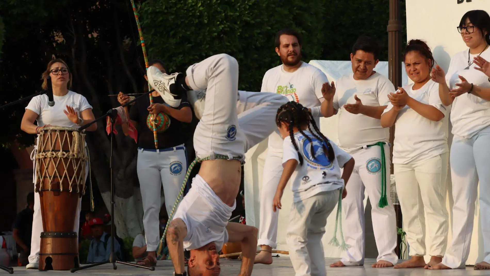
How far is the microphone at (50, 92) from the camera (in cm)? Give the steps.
Opposite edges: (47, 76), (52, 106)
Actual size parallel to the image plane ≈ 28.4 cm
Size in pixels = √((52 − 47)² + (106 − 76)²) = 30 px
Focal length ≈ 1510 px
Depth = focal length × actual size / size in pixels = 1510 × 28.4 / 30 = 1429.5 cm
